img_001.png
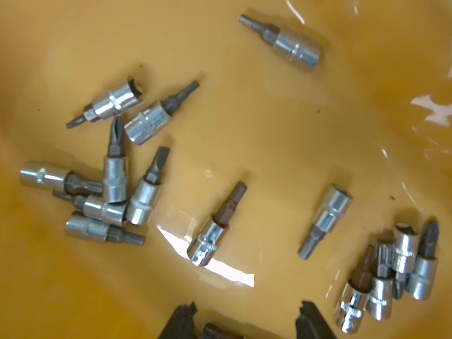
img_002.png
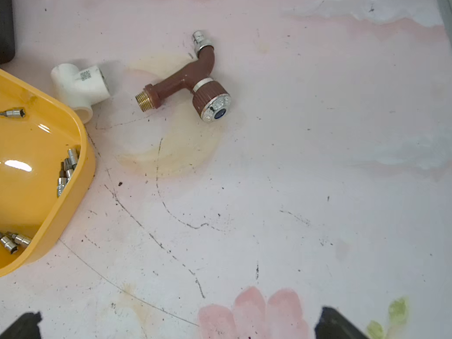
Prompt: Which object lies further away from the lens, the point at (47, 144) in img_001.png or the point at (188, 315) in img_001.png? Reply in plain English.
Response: The point at (47, 144) in img_001.png is deeper.

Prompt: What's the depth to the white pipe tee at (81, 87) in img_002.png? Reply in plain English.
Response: Roughly 29.7 cm from the viewpoint.

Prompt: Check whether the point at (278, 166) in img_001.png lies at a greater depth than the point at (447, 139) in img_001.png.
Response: yes

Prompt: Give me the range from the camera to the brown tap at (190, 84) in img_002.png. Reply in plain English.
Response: Approximately 32.8 cm.

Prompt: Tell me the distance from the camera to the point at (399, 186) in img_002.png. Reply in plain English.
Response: 34.5 cm or so.

